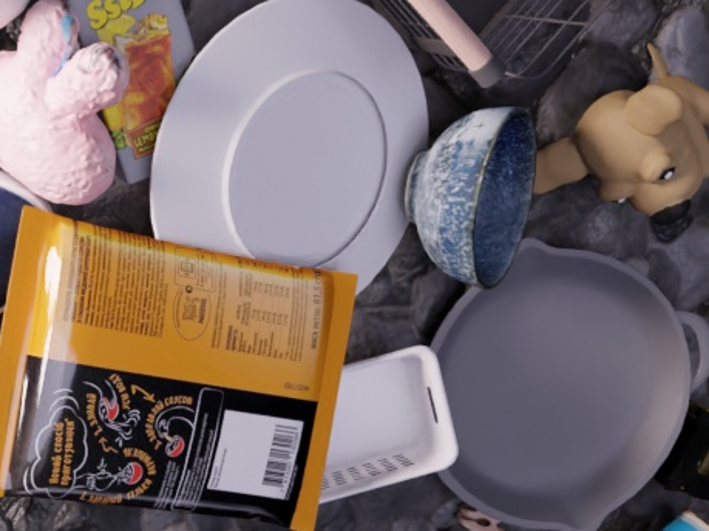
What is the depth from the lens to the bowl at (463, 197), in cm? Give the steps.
Edges: (484, 108), (484, 288)
Actual span across the view ≈ 11.3 cm
Apparent span = 288 − 108 = 180 px
Focal length ≈ 1420 px
Depth = focal length × actual span / apparent span = 1420 × 11.3 / 180 = 89.1 cm
